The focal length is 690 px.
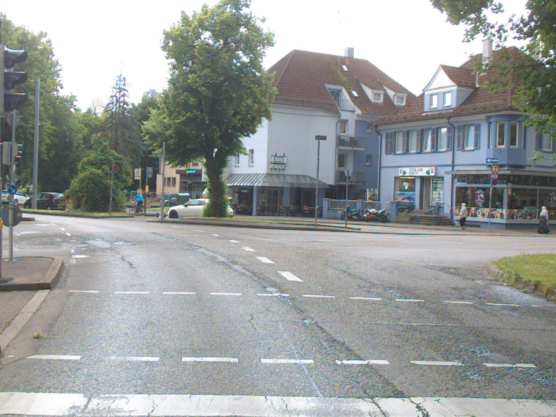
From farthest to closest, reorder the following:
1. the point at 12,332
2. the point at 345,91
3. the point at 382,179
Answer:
the point at 345,91, the point at 382,179, the point at 12,332

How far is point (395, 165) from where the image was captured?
53413 millimetres

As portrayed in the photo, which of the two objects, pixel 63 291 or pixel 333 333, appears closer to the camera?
pixel 333 333

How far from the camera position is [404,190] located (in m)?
52.7

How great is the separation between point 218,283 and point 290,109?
4667 centimetres

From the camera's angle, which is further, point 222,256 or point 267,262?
point 222,256

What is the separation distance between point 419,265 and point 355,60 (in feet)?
173

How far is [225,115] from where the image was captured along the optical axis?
36708mm

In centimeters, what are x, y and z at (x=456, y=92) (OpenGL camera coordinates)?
(1244, 772, -4826)

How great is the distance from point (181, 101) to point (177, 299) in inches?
1018

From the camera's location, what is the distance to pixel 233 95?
39172 millimetres

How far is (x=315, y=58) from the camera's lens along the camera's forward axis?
2517 inches

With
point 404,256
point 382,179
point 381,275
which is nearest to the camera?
point 381,275

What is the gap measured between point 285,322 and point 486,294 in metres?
4.96

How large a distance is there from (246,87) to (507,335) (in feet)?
89.1

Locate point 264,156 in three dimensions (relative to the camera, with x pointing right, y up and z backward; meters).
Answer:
(-1.10, 4.13, -56.82)

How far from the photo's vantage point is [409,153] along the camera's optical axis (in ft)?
171

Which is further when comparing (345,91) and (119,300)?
(345,91)

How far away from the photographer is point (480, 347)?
284 inches

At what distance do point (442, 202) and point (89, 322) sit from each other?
43.6 metres

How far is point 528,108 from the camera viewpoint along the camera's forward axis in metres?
15.2

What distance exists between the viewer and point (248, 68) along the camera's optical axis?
1365 inches

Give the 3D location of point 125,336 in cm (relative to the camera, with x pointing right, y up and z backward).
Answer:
(-158, -126, -715)
